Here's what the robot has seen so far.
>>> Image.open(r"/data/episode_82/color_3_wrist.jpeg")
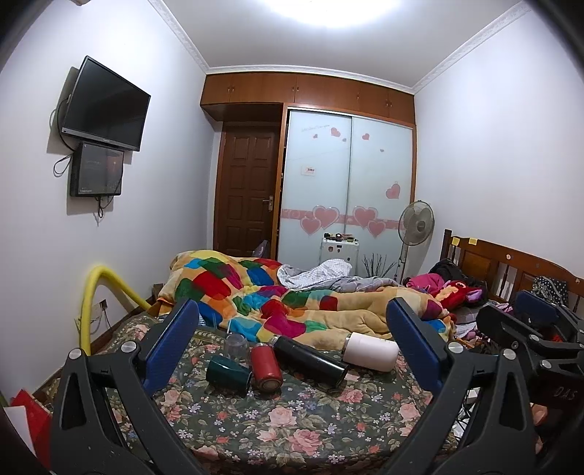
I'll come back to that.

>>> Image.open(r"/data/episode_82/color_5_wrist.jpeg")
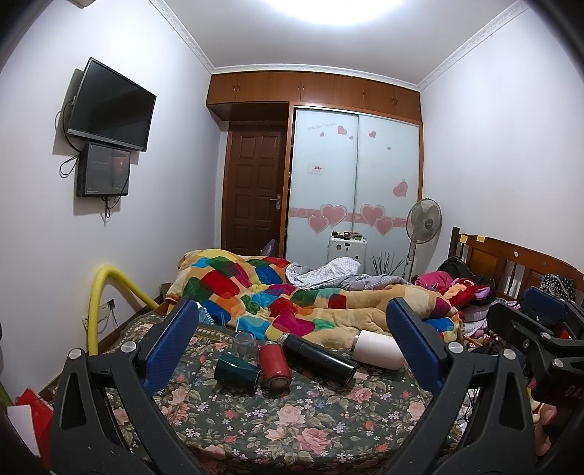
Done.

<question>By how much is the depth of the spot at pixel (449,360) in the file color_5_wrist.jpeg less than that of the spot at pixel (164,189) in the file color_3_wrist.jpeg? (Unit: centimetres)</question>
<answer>174.4 cm</answer>
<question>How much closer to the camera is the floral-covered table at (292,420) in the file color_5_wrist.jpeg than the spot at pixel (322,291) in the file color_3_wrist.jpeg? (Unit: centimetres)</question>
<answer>73.6 cm</answer>
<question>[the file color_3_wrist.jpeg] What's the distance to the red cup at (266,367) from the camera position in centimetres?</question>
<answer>Approximately 42.3 cm</answer>
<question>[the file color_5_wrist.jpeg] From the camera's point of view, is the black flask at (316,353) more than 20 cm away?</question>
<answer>Yes</answer>
